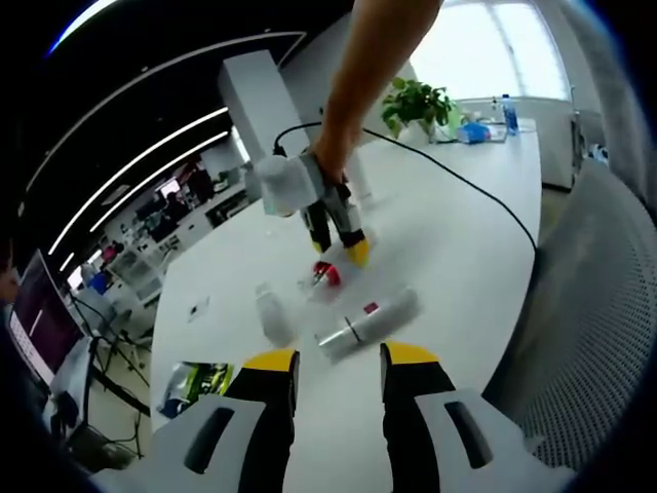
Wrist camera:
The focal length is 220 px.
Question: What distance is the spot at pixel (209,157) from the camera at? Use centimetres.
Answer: 438.8 cm from the camera.

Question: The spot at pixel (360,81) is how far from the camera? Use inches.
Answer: It's roughly 7.6 in from the lens.

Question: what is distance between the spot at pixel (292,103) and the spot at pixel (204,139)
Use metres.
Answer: Around 2.971 m.

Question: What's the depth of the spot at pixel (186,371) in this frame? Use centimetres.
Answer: Close to 25.8 cm.

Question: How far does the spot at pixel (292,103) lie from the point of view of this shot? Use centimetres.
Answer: It's roughly 262.2 cm from the lens.

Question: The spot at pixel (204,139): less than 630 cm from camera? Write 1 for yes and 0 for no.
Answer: 1

